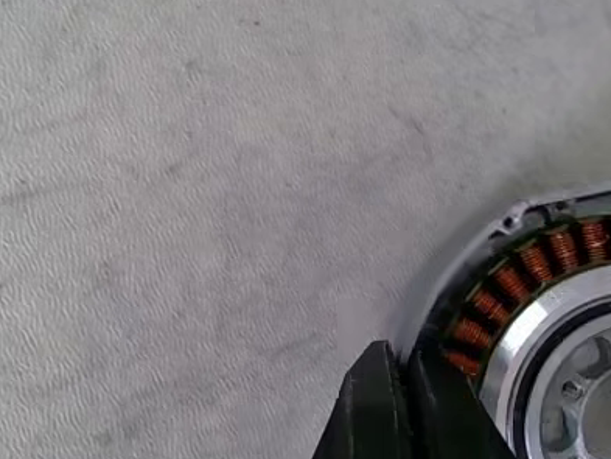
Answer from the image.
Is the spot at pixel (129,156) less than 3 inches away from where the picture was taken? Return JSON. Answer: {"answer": false}
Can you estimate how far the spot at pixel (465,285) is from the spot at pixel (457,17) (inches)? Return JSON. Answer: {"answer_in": 2.7}
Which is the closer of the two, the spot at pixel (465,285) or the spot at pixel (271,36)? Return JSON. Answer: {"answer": "spot at pixel (465,285)"}
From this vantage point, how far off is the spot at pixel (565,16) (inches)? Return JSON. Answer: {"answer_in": 5.7}
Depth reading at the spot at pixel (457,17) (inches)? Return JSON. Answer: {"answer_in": 5.4}
